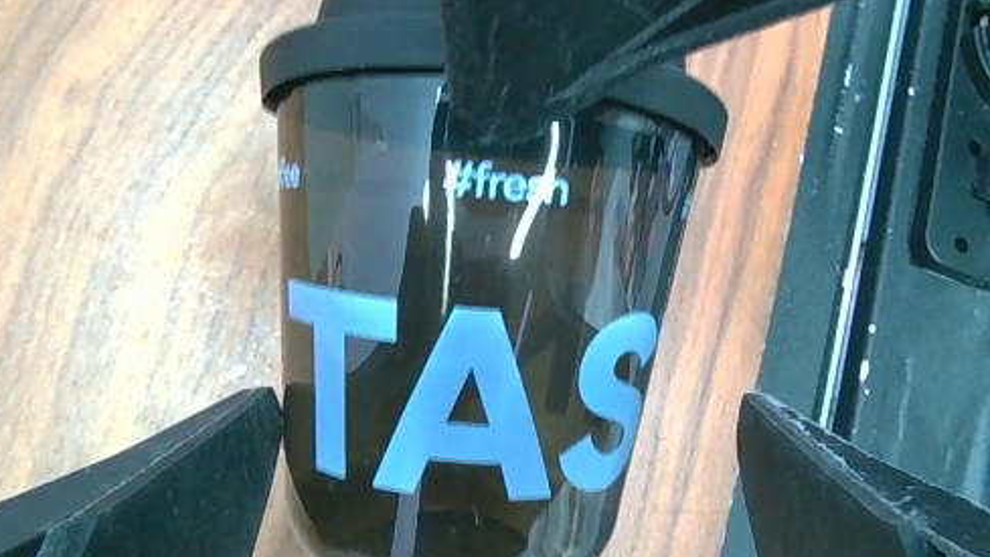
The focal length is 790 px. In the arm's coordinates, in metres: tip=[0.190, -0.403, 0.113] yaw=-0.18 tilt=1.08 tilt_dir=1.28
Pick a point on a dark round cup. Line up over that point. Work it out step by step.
Dark round cup: at (476, 284)
Where the gripper would land: (505, 410)
Error right in the picture ~ -0.009 m
Error up in the picture ~ 0.018 m
Picture right, in the arm's axes = (cos(yaw), sin(yaw)) = (cos(-0.18), sin(-0.18)) = (0.984, -0.179)
Picture up, in the arm's axes = (-sin(yaw), cos(yaw)) = (0.179, 0.984)
Move = error right * picture right + error up * picture up = -0.009 * (0.984, -0.179) + 0.018 * (0.179, 0.984) = (-0.006, 0.019) m
Goal = tip + move = (0.190, -0.403) + (-0.006, 0.019) = (0.184, -0.384) m
Length of the move = sqrt((-0.006)**2 + 0.019**2) = 0.01992 m
Lined up before moving (within 0.02 m)? 0.01992 < 0.02, so yes
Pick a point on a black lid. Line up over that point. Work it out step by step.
Black lid: at (377, 25)
Where the gripper would land: (505, 410)
Error right in the picture ~ -0.026 m
Error up in the picture ~ 0.053 m
Picture right, in the arm's axes = (cos(yaw), sin(yaw)) = (cos(-0.18), sin(-0.18)) = (0.984, -0.179)
Picture up, in the arm's axes = (-sin(yaw), cos(yaw)) = (0.179, 0.984)
Move = error right * picture right + error up * picture up = -0.026 * (0.984, -0.179) + 0.053 * (0.179, 0.984) = (-0.016, 0.057) m
Goal = tip + move = (0.190, -0.403) + (-0.016, 0.057) = (0.174, -0.346) m
Length of the move = sqrt((-0.016)**2 + 0.057**2) = 0.059 m
Lined up before moving (within 0.02 m)? 0.059 >= 0.02, so no
